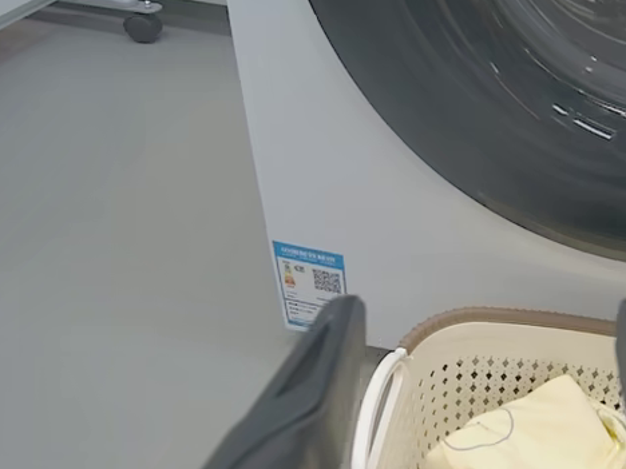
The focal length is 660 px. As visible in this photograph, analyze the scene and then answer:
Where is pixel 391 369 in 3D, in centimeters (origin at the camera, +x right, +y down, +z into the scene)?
(5.2, 9.2, 44.7)

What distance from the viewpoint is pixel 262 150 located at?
0.519 m

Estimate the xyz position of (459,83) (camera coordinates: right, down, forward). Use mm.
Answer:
(88, -93, 394)

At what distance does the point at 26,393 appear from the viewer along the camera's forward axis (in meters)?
0.664

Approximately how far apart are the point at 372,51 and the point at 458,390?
271mm

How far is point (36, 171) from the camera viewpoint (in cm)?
95.1

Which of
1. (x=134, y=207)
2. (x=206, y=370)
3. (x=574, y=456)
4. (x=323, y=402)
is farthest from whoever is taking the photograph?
(x=134, y=207)

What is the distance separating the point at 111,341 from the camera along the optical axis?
0.703 metres

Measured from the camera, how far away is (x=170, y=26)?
1.315m

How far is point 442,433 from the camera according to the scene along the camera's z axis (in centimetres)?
50.3

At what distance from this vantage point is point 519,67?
0.389 metres

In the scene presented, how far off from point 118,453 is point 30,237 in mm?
338

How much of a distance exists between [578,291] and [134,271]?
1.604 feet

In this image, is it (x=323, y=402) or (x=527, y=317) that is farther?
(x=527, y=317)

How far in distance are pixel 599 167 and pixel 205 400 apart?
0.413 meters

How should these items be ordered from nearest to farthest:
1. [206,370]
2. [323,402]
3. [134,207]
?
[323,402] < [206,370] < [134,207]

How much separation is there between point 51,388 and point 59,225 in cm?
24.9

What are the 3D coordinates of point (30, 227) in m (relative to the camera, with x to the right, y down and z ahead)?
(-0.317, -0.008, 0.860)

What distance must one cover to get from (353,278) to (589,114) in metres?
0.255

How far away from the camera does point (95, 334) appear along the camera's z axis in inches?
28.00

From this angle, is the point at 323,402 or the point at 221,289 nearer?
the point at 323,402

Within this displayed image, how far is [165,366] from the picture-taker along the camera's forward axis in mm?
668

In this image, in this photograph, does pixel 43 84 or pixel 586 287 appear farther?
pixel 43 84
